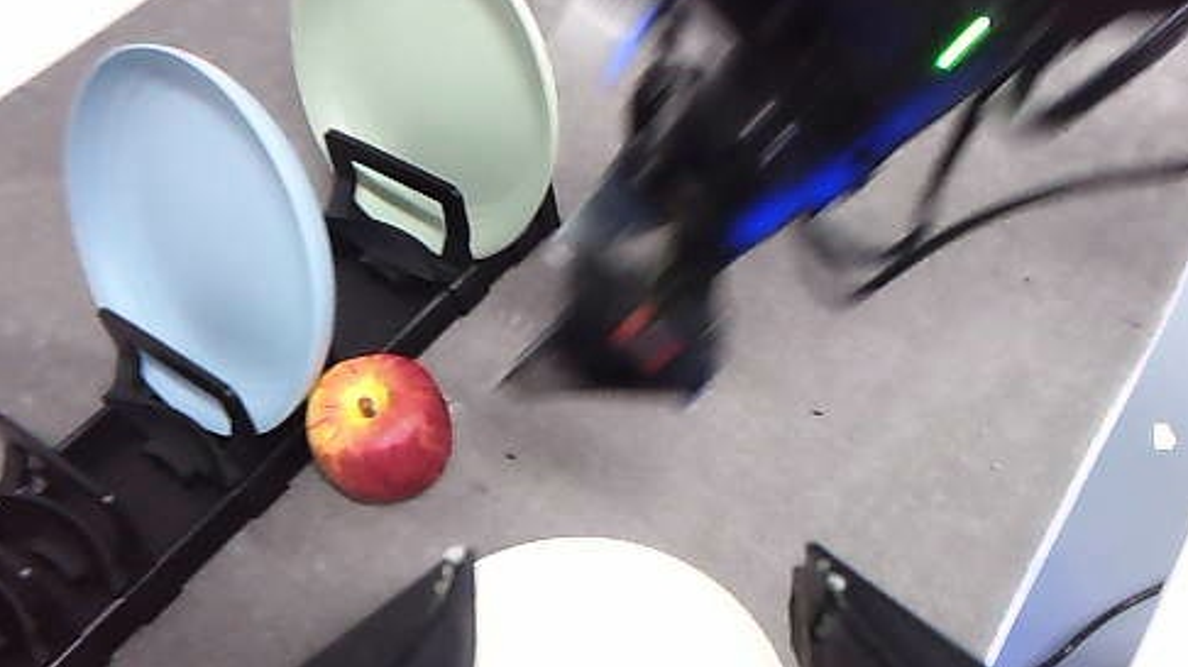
Prompt: Could you check which is nearer to the camera, the pale green plate at [424, 52] or the apple?
1: the pale green plate 2: the apple
Response: 2

Prompt: Checking: how far is the blue plate at [201, 238] from the apple at [380, 431]?
1: 5.6 inches 2: 3.4 inches
Response: 1

Prompt: Based on this photo, what's the distance between the pale green plate at [424, 52] and the plate rack at [57, 555]?
1: 6.9 inches 2: 13.1 inches
Response: 2

Prompt: How far does the blue plate at [201, 238] lie from the point of view of this shot?
1: 10.7 inches 2: 47.4 inches 3: 99.9 inches 4: 22.5 inches
Response: 4

Prompt: How wide should I open the fingers to get around the apple?
1: 1.4 inches 2: 2.8 inches
Response: 2

